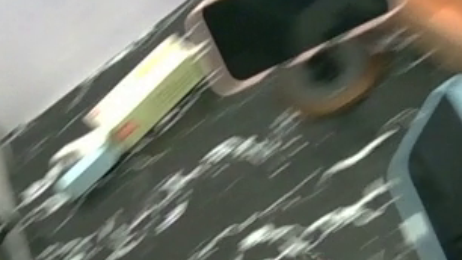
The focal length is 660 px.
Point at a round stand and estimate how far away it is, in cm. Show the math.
Position in the image: (322, 85)
Opposite edges: (286, 99), (384, 59)
Apparent size = sqrt((384 - 286)**2 + (99 - 59)**2) = 106 px
Real size ~ 8.6 cm
Distance from the camera = focal length * real size / apparent size = 660 * 8.6 / 106 = 53.5 cm
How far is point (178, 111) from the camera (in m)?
0.650
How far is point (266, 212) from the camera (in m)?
0.517
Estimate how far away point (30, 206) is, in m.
0.689
